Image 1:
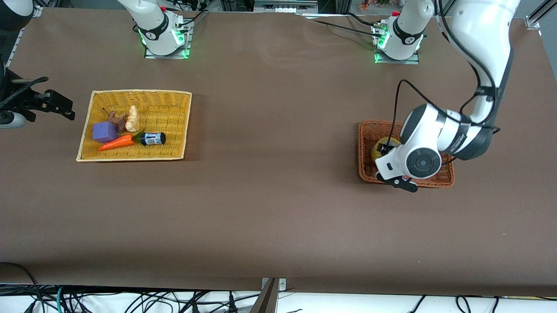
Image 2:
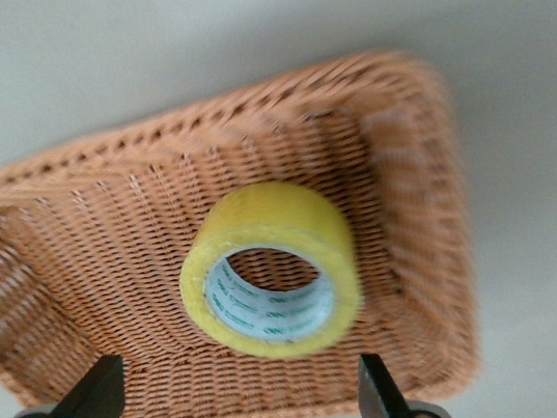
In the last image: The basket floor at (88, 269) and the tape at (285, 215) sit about 0.179 m from each other.
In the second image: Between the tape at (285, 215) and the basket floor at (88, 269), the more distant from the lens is the basket floor.
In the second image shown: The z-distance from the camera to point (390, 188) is 0.253 m.
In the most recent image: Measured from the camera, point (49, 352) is 0.321 m away.
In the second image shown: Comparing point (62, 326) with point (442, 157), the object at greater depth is point (62, 326).
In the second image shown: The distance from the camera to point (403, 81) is 0.177 m.
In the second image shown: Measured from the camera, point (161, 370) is 0.349 m away.
